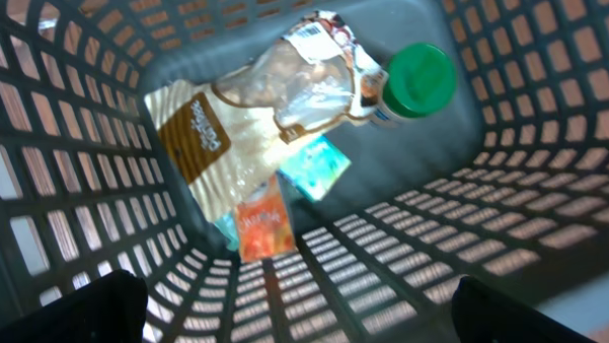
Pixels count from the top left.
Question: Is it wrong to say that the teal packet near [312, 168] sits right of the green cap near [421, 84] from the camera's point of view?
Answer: Yes

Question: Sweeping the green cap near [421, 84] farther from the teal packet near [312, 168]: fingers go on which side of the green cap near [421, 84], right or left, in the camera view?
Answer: Left

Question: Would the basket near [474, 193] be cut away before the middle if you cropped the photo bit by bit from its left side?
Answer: No

